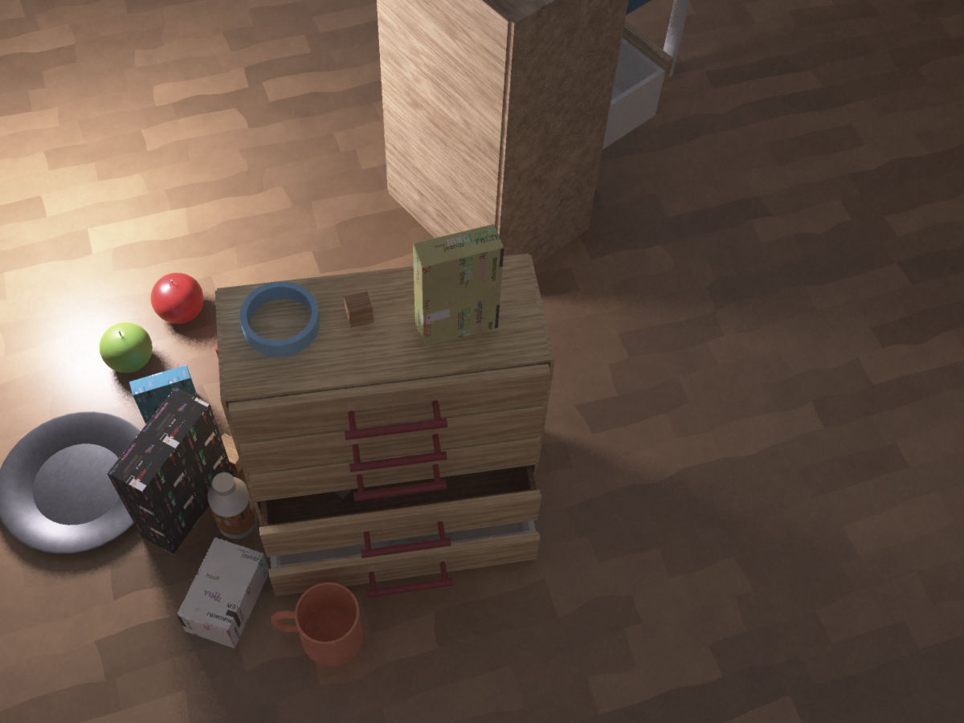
- How far away does the mug at (325,623) sit from the point where this was shot?
- About 1.61m from the camera.
- From this vantage point, how far off is the point at (397,60)?
- Around 1.73m.
- How far from the box at (171,470) is the bottle at (231,506)?
- approx 0.11m
- Which is farther from the spot the photo was taken from, the point at (569,182) or the box at (171,470)?
- The farther one is the point at (569,182).
- I want to know how far the bottle at (231,506) is from the camera.
- 1.60m or so.
